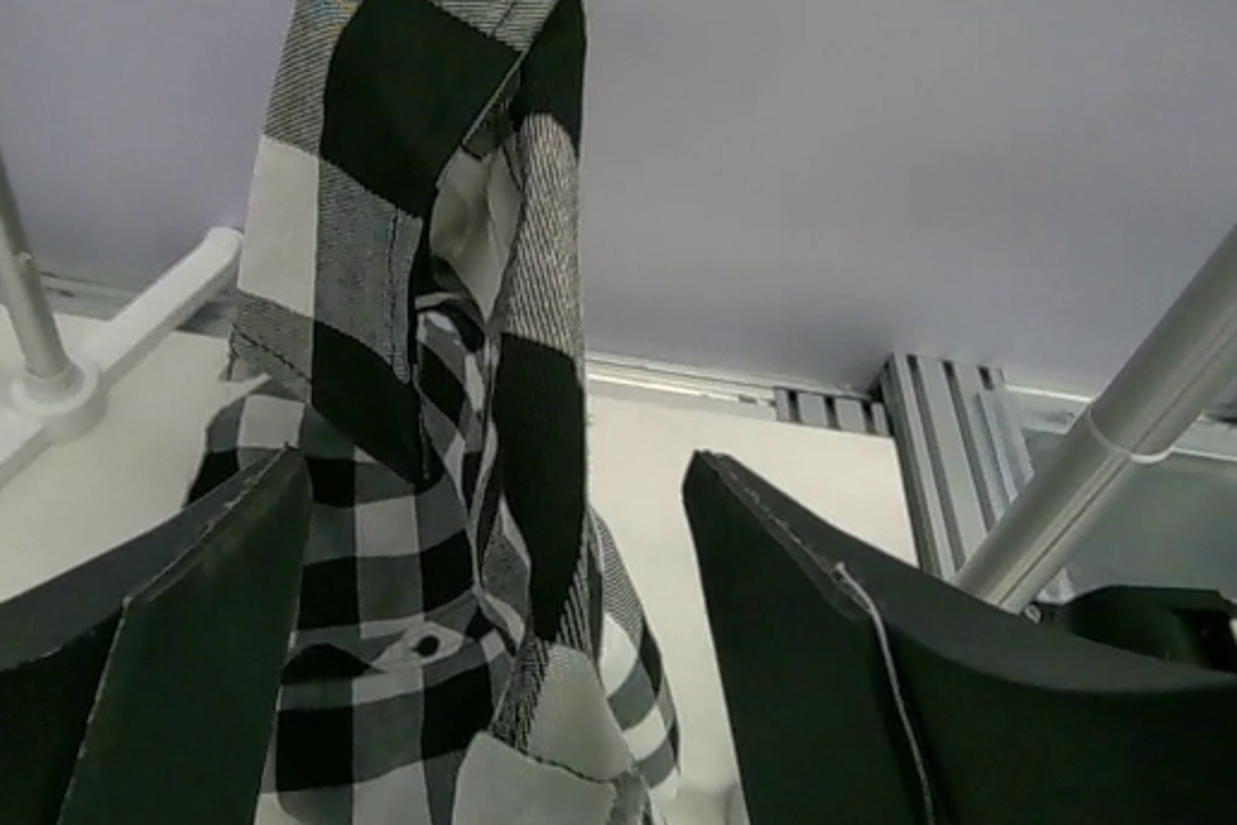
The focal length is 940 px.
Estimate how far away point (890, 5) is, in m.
0.548
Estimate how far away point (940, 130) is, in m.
0.606
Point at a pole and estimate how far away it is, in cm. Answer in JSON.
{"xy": [1211, 334], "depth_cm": 21.2}
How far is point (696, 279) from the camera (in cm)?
72.0
